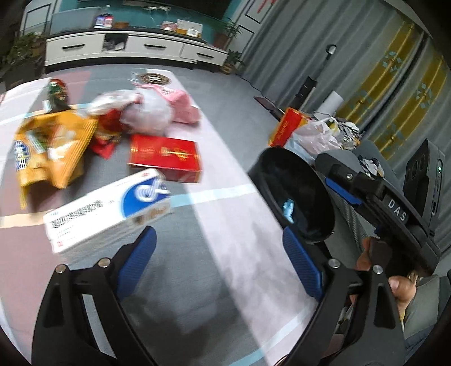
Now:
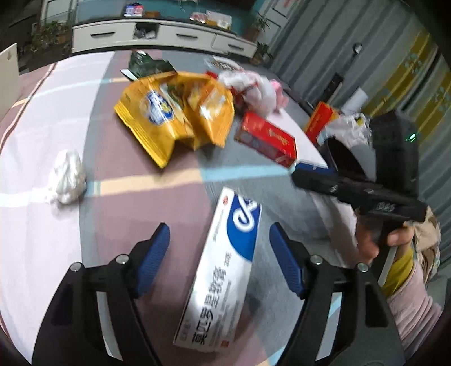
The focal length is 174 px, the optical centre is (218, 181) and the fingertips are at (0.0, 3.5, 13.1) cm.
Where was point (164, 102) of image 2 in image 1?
[24, 150]
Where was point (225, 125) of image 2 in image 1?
[70, 164]
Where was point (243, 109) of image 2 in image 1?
[129, 131]
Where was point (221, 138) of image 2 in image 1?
[65, 179]
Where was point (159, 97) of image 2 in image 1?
[20, 146]
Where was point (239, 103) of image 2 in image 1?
[122, 125]
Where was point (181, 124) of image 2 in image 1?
[31, 170]
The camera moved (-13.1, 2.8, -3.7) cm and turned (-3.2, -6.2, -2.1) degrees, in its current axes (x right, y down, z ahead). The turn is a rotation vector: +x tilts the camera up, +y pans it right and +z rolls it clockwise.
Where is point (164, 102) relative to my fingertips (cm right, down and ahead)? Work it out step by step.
Match in image 1: (24, 150)
Lens distortion: too large to triangulate
Depth: about 13.5 cm
Right of the camera: about -4.7 cm
Down from the camera: about -6.9 cm
From the fingertips = (right, down, depth) - fingertips = (-4.7, -6.9, 13.5) - (0.0, 3.5, 13.1) = (-4.7, -10.4, 0.4) cm
If I closed now, would that point be between the fingertips? no
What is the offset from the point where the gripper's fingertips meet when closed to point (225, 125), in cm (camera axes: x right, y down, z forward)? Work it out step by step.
Match in image 1: (70, 164)
Lens distortion: too large to triangulate
Depth: about 16.4 cm
Right of the camera: about 0.6 cm
Down from the camera: about -5.5 cm
From the fingertips = (right, down, depth) - fingertips = (0.6, -5.5, 16.4) - (0.0, 3.5, 13.1) = (0.6, -9.0, 3.3) cm
If I closed now, would that point be between the fingertips? no
